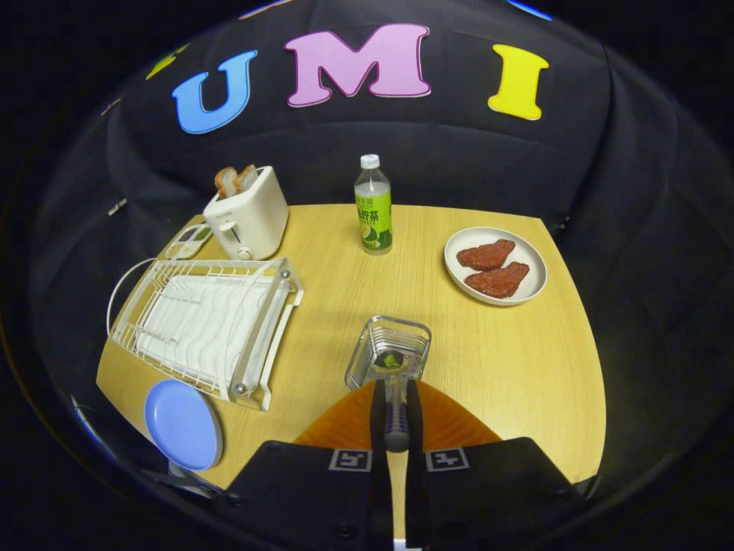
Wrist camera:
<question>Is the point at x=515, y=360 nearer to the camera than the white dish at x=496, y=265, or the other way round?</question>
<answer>the point at x=515, y=360</answer>
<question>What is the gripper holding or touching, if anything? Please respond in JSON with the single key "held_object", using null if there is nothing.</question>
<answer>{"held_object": "handle of a metal wire basket"}</answer>
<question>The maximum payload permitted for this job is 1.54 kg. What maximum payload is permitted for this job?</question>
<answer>The maximum permitted payload is 1.54 kg.</answer>
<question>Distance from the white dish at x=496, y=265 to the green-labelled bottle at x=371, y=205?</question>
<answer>around 261 mm</answer>
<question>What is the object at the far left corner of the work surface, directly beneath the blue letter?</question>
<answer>It is a white toaster with slices of bread protruding from the top.</answer>
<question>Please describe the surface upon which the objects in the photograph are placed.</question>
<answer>The objects are placed on a table with a light wood-grain top.</answer>
